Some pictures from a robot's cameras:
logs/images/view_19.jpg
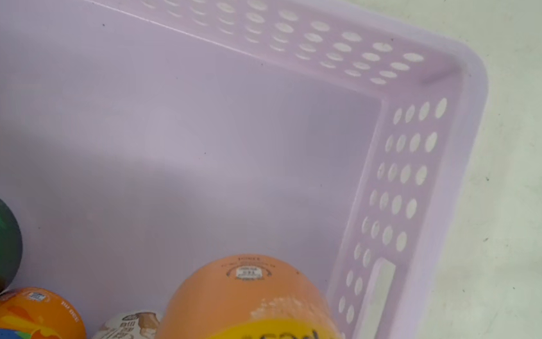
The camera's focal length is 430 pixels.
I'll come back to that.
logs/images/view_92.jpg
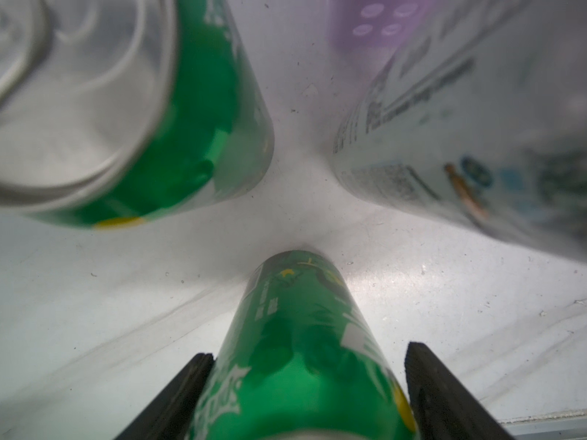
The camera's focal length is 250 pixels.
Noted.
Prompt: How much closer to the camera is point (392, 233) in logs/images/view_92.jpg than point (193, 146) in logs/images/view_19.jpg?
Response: 0.099 meters.

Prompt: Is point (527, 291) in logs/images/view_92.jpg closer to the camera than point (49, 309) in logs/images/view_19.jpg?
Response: Yes.

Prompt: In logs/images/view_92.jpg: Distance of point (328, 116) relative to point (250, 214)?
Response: Approximately 0.069 meters.

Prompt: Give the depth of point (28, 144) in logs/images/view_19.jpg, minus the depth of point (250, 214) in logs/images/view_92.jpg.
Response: 0.097 meters.

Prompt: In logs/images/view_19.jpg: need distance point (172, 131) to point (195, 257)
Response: Approximately 0.071 meters.

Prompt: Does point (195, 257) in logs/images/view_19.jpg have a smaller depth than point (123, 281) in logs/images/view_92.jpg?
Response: No.

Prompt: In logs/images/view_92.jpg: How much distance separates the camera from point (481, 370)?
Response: Approximately 0.175 meters.

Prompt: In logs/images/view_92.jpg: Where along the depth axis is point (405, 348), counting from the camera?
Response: Approximately 0.170 meters.

